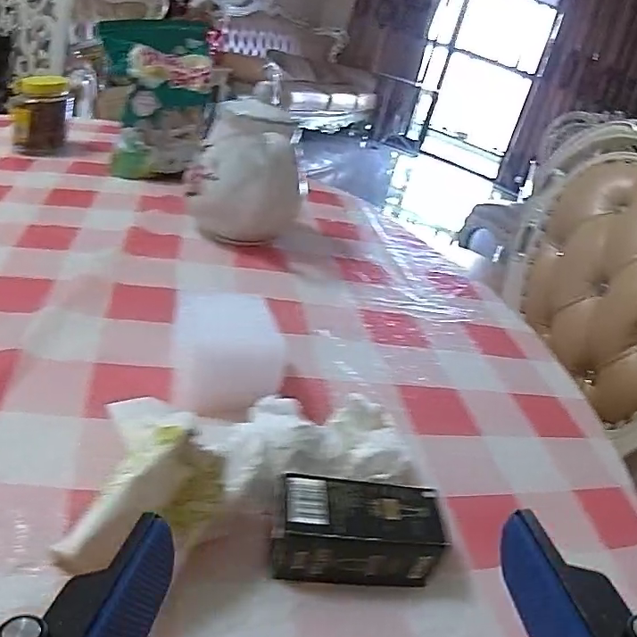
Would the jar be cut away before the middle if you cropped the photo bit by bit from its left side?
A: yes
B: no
A
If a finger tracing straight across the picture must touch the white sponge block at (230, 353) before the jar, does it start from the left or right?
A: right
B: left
A
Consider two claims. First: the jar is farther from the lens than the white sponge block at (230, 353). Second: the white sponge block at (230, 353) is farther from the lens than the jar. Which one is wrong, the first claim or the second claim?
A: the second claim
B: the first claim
A
